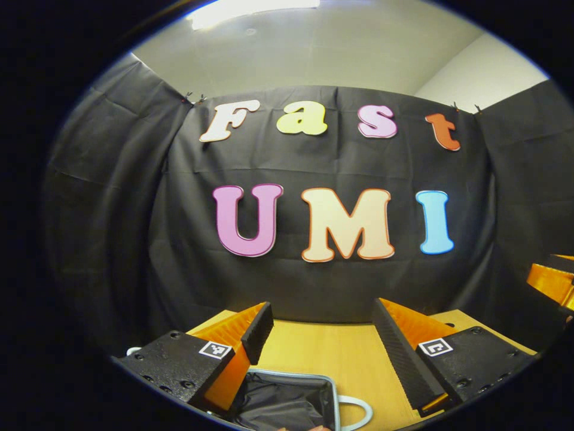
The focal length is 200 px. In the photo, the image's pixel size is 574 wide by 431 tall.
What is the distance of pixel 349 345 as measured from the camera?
48.2cm

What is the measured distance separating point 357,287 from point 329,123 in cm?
76.9

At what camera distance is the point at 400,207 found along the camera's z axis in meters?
0.630

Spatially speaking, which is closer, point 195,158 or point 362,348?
point 362,348

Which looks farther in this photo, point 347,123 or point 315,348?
point 347,123

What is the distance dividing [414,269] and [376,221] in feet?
0.881

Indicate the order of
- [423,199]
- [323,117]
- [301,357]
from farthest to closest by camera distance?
[323,117], [423,199], [301,357]

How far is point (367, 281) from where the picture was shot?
0.627 metres

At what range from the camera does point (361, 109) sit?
0.717 metres

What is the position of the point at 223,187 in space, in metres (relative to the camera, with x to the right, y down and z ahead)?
(-0.274, -0.132, 0.776)

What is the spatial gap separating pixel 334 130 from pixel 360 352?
3.148 feet

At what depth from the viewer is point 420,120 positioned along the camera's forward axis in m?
0.650

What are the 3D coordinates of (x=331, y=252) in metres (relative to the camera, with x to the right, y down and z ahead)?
(0.158, 0.154, 0.663)

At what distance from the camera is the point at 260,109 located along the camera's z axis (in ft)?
2.587

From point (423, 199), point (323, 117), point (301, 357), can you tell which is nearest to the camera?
point (301, 357)

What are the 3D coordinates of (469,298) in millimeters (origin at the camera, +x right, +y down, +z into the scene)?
(818, 445, 491)

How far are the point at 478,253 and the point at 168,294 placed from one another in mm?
1530

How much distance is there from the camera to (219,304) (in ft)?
2.568

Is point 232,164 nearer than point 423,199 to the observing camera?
No

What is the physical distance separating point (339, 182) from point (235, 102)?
0.744 m

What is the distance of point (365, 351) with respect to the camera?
16.95 inches

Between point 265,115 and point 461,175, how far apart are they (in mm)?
957

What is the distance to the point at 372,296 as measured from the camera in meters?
0.619
